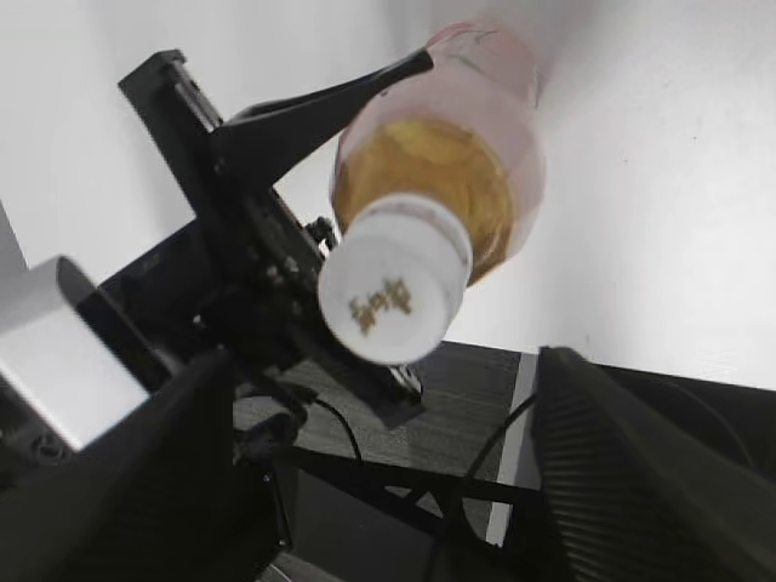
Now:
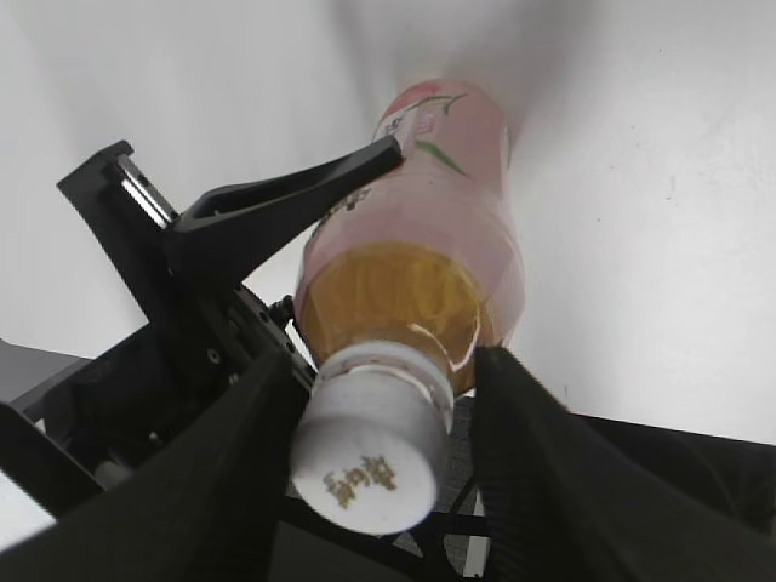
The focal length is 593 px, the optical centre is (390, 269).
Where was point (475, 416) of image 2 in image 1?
on the gripper
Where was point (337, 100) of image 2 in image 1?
[373, 47]
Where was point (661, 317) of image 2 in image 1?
[681, 261]
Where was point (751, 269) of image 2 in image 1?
[771, 211]
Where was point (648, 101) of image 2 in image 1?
[674, 41]
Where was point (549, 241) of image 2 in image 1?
[574, 186]
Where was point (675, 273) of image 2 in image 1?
[697, 216]
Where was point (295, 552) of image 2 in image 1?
[314, 503]
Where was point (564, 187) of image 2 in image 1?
[590, 130]
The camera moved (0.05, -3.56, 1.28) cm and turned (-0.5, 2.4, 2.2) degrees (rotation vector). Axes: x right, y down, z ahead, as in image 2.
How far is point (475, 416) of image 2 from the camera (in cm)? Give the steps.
Same point in image 1: it moves with the camera, so can't triangulate
Estimated depth ≈ 11.6 cm
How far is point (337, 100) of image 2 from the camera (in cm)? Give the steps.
Same point in image 1: (373, 47)
Lens distortion: small
Corrected for the turn = (373, 47) rotated by (0.5, -2.4, -2.2) degrees = (339, 42)
Shift in y = 42 − 100 = -58 px
Pixels from centre = 42 − 269 = -227 px
Depth = (focal length × move down − pixels from centre × move ahead) / shift = (593 × (-3.56) − (-227) × 1.28) / (-58) = (-2111.08 − (-290.56)) / (-58) = -1820.52 / (-58) = 31.4 cm
